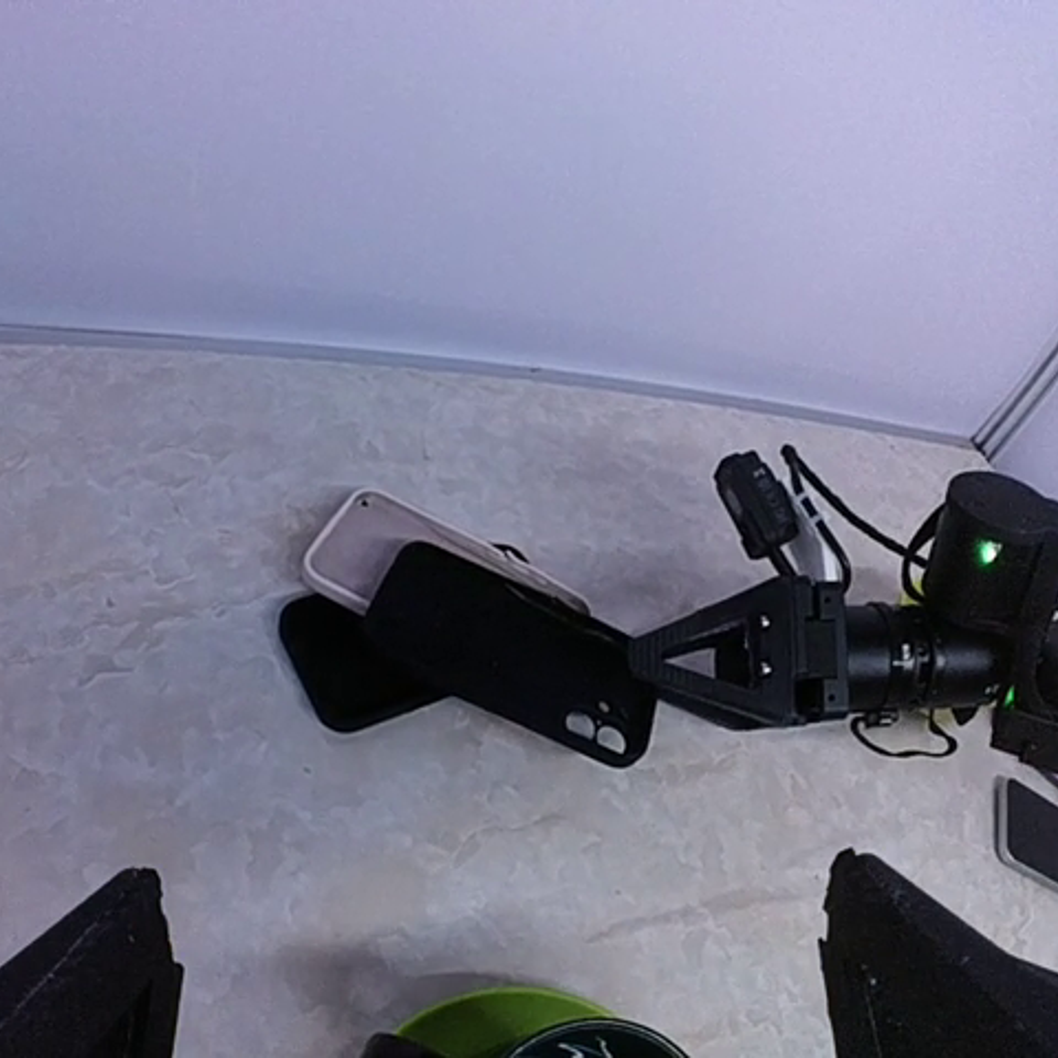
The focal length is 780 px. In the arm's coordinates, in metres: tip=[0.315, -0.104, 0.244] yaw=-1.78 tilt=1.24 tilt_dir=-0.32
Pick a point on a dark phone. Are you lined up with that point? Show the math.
Dark phone: at (360, 688)
Where the gripper would land if lowered straight down: (315, 1055)
Gap right in the image ≈ 0.005 m
Gap up in the image ≈ 0.175 m
Image right, in the arm's axes = (cos(yaw), sin(yaw)) = (cos(-1.78), sin(-1.78)) = (-0.208, -0.978)
Image up, in the arm's axes = (-sin(yaw), cos(yaw)) = (0.978, -0.208)
Move = gap right · image right + gap up · image up = 0.005 · (-0.208, -0.978) + 0.175 · (0.978, -0.208) = (0.170, -0.041) m
New position = tip + move = (0.315, -0.104) + (0.170, -0.041) = (0.485, -0.145) m
Length of the move = √(0.170² + (-0.041)²) = 0.175 m
Lined up (within 0.02 m)? 0.175 ≥ 0.02, so no
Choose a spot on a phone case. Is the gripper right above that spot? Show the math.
Phone case: at (360, 541)
Where the gripper would land if lowered straight down: (315, 1055)
Gap right in the image ≈ -0.006 m, ignoring height (the point only appears right of the landing spot because of the viewpoint)
Gap up in the image ≈ 0.259 m
Image right, in the arm's axes = (cos(yaw), sin(yaw)) = (cos(-1.78), sin(-1.78)) = (-0.208, -0.978)
Image up, in the arm's axes = (-sin(yaw), cos(yaw)) = (0.978, -0.208)
Move = gap right · image right + gap up · image up = -0.006 · (-0.208, -0.978) + 0.259 · (0.978, -0.208) = (0.255, -0.048) m
New position = tip + move = (0.315, -0.104) + (0.255, -0.048) = (0.570, -0.152) m
Length of the move = √(0.255² + (-0.048)²) = 0.259 m
Lined up (within 0.02 m)? 0.259 ≥ 0.02, so no
